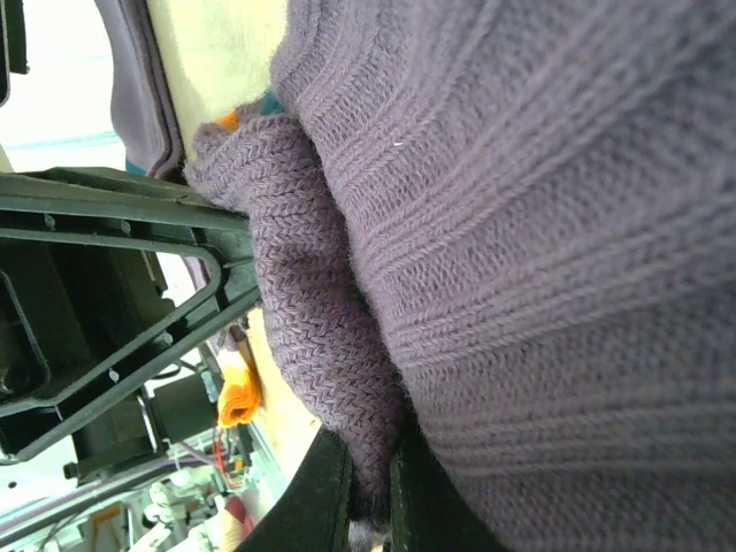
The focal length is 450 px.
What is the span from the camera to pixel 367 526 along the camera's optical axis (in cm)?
7.8

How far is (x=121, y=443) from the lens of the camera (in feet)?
1.407

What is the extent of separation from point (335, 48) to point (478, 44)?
27 millimetres

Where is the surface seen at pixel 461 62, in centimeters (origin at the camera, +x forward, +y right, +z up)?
(5.0, 1.1, 2.4)

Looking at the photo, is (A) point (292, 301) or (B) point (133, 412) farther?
(B) point (133, 412)

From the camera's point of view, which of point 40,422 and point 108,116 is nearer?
point 40,422

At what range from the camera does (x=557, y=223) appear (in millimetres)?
47

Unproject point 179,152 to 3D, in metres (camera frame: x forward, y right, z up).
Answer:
(0.260, -0.107, 0.070)

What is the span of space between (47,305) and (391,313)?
0.091m

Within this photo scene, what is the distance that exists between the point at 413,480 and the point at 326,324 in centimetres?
2.8

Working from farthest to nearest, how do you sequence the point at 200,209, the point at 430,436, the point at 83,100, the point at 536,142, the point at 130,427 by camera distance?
the point at 83,100, the point at 130,427, the point at 200,209, the point at 430,436, the point at 536,142

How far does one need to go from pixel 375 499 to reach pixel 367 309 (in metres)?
0.032

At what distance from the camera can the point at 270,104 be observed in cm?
9.1

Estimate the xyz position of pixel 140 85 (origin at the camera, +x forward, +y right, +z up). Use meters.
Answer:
(0.261, -0.130, 0.109)

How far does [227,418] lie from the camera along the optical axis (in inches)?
10.13

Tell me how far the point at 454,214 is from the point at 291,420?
0.640ft

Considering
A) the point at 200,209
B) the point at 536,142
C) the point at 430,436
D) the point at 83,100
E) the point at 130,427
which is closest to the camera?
the point at 536,142

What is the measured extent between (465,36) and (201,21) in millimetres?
139

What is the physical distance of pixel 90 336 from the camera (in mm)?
119

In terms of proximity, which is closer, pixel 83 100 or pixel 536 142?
pixel 536 142

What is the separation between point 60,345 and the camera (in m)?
0.111

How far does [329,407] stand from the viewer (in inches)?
3.00

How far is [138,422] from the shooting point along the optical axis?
0.442m
